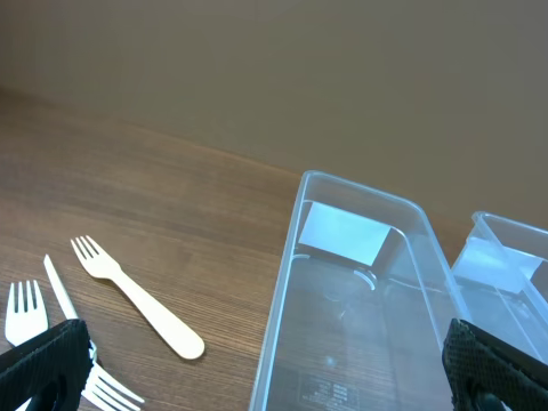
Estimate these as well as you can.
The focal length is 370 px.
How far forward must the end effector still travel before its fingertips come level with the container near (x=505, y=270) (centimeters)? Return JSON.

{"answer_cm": 24.1}

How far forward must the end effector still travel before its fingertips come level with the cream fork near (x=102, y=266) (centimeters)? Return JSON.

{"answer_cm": 20.1}

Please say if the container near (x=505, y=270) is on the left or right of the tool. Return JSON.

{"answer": "right"}

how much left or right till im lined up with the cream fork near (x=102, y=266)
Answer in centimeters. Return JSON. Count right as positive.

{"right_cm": -14.9}

